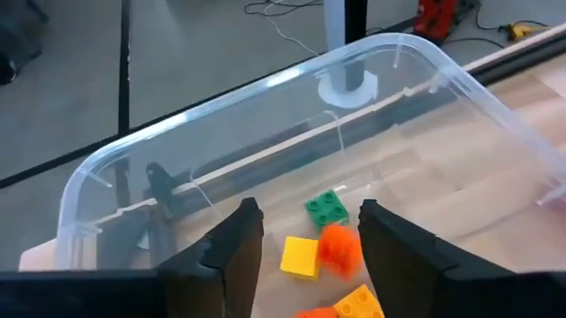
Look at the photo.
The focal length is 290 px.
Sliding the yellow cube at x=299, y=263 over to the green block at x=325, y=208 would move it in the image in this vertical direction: up.
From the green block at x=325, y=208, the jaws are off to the left as seen in the photo.
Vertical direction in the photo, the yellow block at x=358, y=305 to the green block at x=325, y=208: up.
